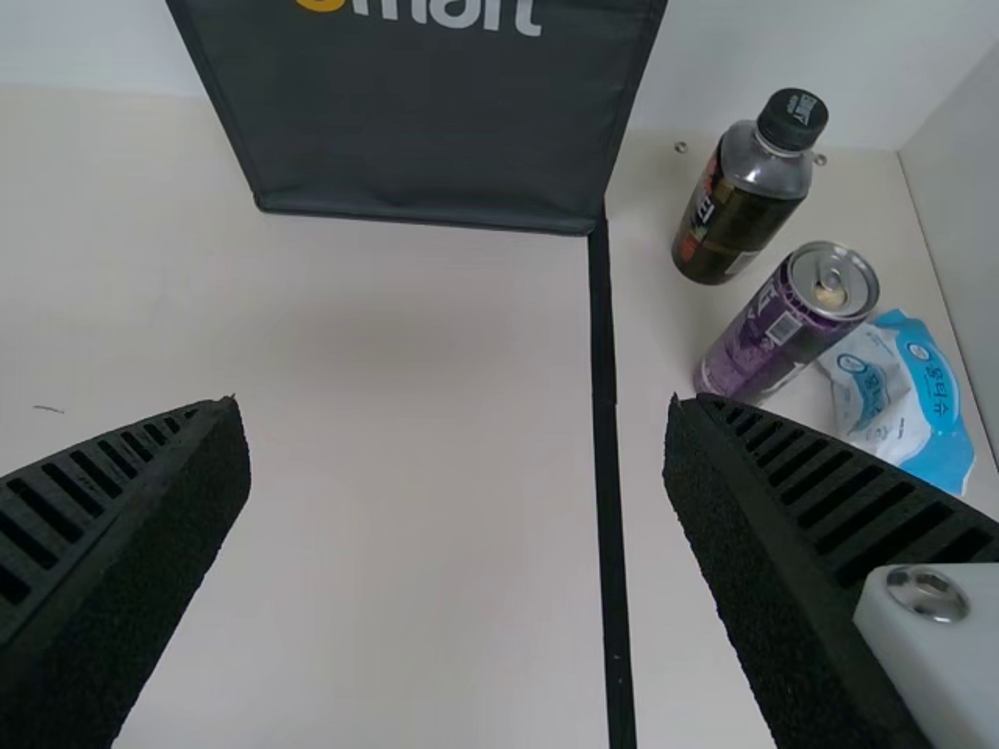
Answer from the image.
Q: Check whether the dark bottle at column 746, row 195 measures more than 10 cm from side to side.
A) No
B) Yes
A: A) No
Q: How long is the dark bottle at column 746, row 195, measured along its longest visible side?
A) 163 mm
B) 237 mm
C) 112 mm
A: A) 163 mm
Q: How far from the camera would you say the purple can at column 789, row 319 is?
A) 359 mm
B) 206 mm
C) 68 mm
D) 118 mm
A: A) 359 mm
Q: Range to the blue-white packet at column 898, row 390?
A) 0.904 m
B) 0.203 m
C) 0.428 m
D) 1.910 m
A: C) 0.428 m
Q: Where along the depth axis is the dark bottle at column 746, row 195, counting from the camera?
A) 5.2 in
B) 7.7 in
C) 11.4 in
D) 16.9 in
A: D) 16.9 in
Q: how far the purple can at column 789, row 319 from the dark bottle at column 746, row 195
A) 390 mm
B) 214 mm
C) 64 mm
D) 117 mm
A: D) 117 mm
